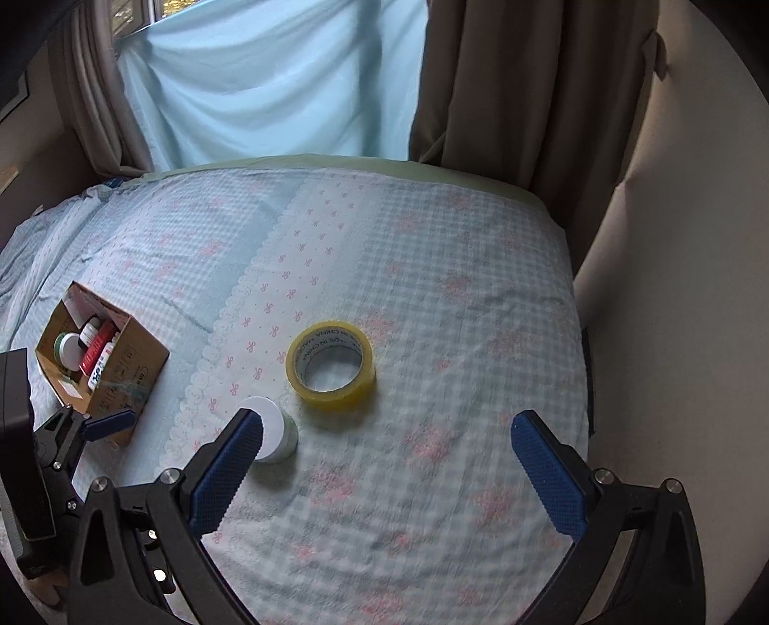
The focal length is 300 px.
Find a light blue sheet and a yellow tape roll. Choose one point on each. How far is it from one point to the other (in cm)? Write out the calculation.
Light blue sheet: at (356, 105), depth ≈ 66.9 cm
Yellow tape roll: at (324, 335), depth ≈ 33.5 cm
Difference across the image ≈ 65.6 cm
Depth difference = 66.9 - 33.5 = 33.4 cm
Distance = √(difference across the image² + depth difference²) = √(65.6² + 33.4²) = 73.6 cm
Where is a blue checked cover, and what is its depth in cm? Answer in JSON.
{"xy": [404, 511], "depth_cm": 25.0}
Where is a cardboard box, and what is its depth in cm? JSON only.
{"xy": [137, 359], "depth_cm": 28.7}
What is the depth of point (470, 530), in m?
0.233
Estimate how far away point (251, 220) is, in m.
0.491
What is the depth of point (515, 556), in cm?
21.2
